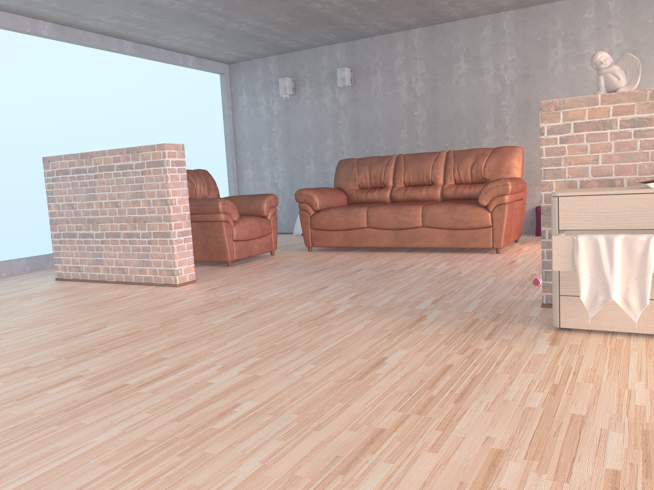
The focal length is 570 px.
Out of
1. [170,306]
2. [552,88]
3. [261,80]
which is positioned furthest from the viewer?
[261,80]

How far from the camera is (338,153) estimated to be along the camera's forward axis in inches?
295

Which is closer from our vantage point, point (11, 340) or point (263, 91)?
point (11, 340)

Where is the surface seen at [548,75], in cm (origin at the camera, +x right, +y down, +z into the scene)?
(241, -184, 615)

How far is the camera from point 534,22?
6.15 m

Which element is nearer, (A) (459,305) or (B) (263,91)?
(A) (459,305)

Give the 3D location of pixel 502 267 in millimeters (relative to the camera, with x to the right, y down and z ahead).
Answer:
(1316, 170, 4235)

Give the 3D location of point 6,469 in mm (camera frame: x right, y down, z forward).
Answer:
(-861, 603, 1522)

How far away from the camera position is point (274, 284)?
4090 mm

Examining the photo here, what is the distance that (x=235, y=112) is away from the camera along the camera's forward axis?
823 cm

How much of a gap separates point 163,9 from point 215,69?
2.41 m

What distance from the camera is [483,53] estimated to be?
6449 mm

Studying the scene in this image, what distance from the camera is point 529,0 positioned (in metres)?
5.94

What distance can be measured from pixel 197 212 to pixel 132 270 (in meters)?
0.89

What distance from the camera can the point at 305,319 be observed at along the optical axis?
9.82ft

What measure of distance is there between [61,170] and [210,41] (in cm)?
293

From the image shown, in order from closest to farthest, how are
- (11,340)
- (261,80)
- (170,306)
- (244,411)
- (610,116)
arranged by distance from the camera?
(244,411)
(610,116)
(11,340)
(170,306)
(261,80)

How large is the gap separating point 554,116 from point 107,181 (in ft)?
10.7

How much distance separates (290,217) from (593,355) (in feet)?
20.0

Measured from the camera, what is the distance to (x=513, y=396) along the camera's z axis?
1.81m

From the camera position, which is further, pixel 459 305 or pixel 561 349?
pixel 459 305

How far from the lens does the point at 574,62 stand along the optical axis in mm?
6012

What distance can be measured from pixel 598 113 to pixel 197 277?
3134 millimetres
